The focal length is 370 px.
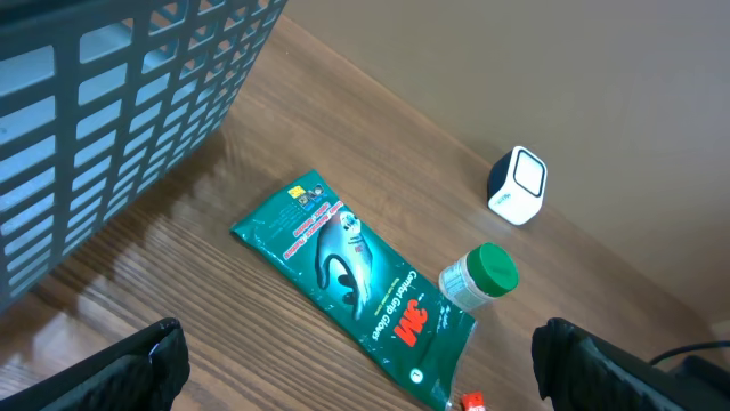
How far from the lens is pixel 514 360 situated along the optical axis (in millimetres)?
499

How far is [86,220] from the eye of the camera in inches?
10.89

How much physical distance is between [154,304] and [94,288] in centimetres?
4.6

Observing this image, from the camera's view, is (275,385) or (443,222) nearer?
(275,385)

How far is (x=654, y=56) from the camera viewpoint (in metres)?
0.600

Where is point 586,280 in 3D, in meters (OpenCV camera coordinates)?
(0.437, 0.147, 0.731)

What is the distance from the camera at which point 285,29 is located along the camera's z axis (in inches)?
26.39

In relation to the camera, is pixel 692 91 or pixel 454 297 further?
pixel 692 91

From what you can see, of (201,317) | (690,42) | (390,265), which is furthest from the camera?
(690,42)

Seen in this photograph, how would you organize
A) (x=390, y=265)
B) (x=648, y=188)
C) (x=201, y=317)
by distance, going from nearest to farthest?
(x=201, y=317), (x=390, y=265), (x=648, y=188)

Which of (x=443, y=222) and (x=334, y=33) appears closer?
(x=443, y=222)

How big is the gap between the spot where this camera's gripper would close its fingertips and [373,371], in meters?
0.317

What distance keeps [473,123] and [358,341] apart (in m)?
0.532

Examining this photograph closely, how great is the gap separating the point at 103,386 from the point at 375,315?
355mm

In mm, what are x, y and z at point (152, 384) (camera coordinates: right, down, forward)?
(-48, 40, 82)

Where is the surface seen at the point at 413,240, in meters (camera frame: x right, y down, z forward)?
(0.066, 0.049, 0.531)

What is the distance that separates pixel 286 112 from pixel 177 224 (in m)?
0.249

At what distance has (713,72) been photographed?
59.4cm

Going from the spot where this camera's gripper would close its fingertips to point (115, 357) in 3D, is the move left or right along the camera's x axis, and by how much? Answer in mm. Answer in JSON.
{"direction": "left", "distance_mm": 48}

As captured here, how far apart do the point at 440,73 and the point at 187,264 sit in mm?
564

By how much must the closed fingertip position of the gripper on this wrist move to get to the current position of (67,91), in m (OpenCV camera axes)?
(-0.127, -0.083, 0.062)

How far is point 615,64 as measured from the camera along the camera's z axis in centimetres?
62.1

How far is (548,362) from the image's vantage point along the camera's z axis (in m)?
0.093

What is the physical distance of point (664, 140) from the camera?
0.684 metres

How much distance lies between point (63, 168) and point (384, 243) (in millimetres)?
337

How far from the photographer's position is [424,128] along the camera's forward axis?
73.1 centimetres

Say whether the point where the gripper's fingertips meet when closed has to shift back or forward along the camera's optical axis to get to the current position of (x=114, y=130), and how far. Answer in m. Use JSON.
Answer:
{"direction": "forward", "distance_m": 0.123}
